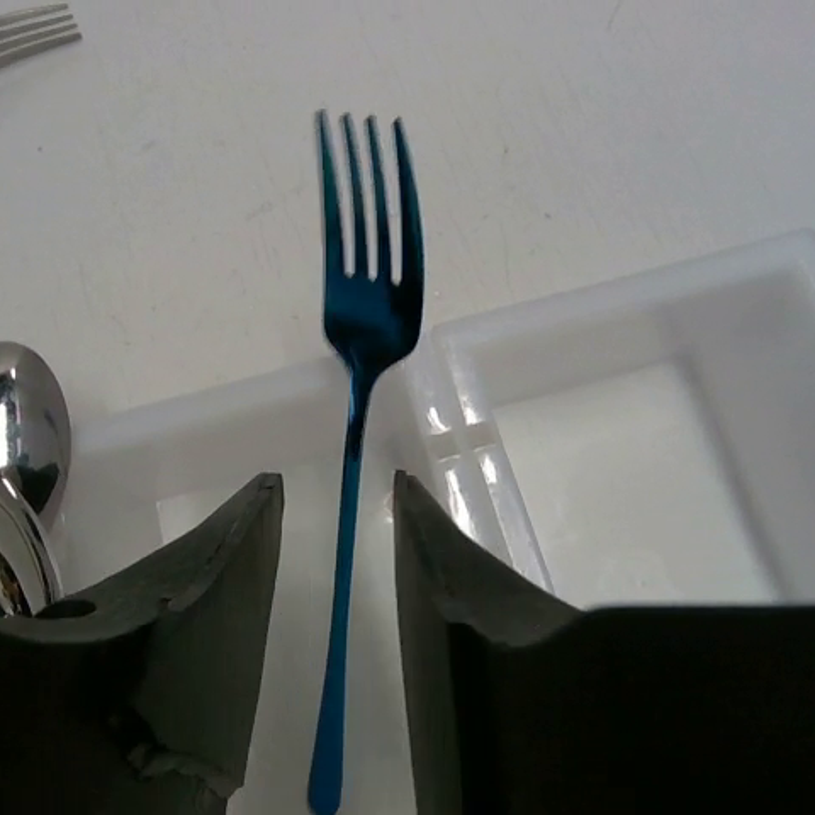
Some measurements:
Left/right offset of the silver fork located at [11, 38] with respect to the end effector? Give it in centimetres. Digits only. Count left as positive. 17.1
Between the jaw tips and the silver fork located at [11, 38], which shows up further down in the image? the jaw tips
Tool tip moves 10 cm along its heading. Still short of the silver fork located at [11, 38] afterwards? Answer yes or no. yes
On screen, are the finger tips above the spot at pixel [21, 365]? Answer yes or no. no
